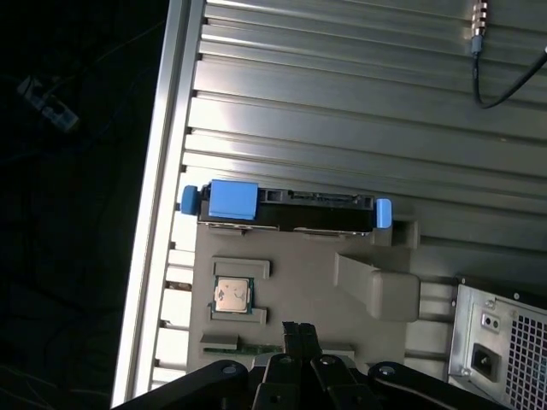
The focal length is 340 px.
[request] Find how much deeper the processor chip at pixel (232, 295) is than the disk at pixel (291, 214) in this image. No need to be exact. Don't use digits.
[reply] One hundred thirty-four millimetres.
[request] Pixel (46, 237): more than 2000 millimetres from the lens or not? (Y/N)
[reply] N.
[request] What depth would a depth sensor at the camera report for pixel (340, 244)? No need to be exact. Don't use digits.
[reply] Three hundred forty-two millimetres.
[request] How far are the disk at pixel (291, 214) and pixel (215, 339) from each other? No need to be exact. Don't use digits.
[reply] One hundred ninety millimetres.
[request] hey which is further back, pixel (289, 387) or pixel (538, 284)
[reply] Pixel (538, 284).
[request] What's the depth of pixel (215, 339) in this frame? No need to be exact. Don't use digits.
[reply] Three hundred twenty-three millimetres.
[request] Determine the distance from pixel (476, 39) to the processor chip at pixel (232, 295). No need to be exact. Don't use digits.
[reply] Three hundred sixty-three millimetres.
